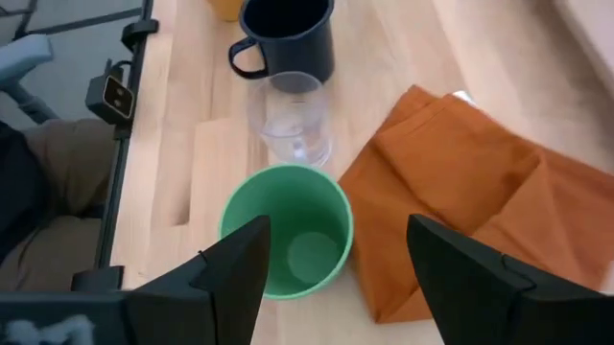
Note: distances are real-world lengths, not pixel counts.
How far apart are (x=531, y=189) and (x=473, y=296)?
19.9 centimetres

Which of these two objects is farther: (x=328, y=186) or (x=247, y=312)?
(x=328, y=186)

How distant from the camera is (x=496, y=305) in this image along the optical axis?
0.062 meters

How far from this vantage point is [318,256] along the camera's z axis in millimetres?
293

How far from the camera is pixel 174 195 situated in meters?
0.357

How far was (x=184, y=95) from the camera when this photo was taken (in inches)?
16.36

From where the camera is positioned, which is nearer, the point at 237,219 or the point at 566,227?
the point at 237,219

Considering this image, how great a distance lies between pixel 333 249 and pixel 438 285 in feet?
0.702

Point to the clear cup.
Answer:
(292, 114)

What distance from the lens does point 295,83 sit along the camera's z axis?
33.3 cm

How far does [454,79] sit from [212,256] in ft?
1.196

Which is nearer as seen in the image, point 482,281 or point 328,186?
point 482,281

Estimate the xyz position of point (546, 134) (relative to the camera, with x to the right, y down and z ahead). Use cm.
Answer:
(24.3, -4.0, 31.2)

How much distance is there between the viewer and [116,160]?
1.287 feet

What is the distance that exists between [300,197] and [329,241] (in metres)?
0.072

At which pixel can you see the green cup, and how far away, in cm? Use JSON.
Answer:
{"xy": [287, 230], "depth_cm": 28.9}

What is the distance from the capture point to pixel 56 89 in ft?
5.773

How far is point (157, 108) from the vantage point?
41.4 cm

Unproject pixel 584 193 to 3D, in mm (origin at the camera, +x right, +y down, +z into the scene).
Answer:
(248, 17, 274)
